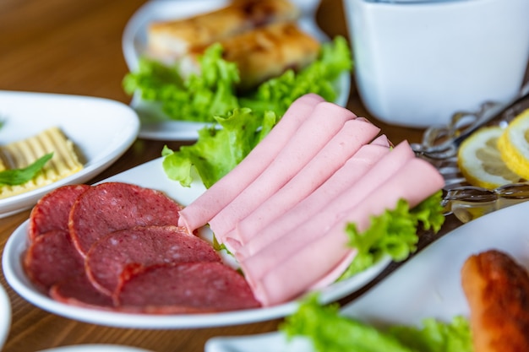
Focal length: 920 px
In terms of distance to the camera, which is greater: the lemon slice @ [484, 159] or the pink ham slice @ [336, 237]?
The lemon slice.
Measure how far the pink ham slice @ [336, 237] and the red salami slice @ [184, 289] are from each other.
7.1 centimeters.
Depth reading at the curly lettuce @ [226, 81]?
58.3 centimeters.
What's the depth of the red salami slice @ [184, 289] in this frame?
40.6 centimeters.
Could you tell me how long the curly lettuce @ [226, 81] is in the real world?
14.4 centimeters.
